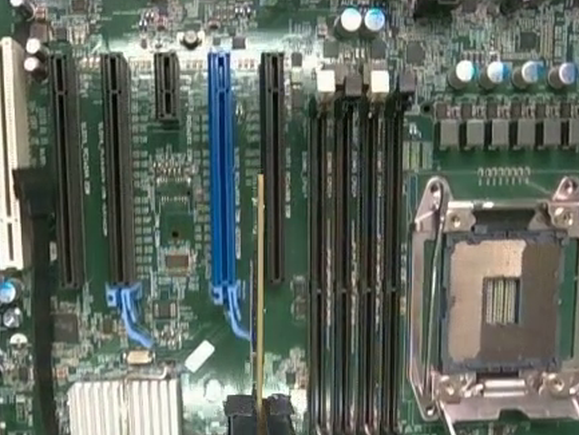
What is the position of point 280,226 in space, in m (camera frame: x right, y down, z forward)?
(-0.004, 0.004, 0.209)

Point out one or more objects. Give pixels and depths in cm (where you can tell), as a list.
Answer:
- socket (500, 299): 22.9 cm
- ram (260, 285)
- finned silver heatsink (123, 419): 20.5 cm

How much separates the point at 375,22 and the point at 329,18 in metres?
0.018

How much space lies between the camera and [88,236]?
0.681ft

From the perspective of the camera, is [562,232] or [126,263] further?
[562,232]

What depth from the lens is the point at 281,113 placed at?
0.677 feet

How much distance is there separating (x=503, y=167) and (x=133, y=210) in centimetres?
15.3

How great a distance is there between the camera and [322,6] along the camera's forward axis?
0.709ft

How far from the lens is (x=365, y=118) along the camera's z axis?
0.215 m

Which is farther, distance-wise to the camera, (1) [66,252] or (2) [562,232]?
(2) [562,232]

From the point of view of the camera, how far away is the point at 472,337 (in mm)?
227

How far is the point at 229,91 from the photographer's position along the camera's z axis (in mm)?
205

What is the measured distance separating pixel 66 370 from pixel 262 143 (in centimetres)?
12.3

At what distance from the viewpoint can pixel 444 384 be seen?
0.731 ft

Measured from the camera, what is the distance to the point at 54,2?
0.664 feet

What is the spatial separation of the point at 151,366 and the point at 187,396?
2.0 centimetres

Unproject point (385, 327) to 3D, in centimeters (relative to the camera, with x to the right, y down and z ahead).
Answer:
(4.0, 4.6, 22.3)
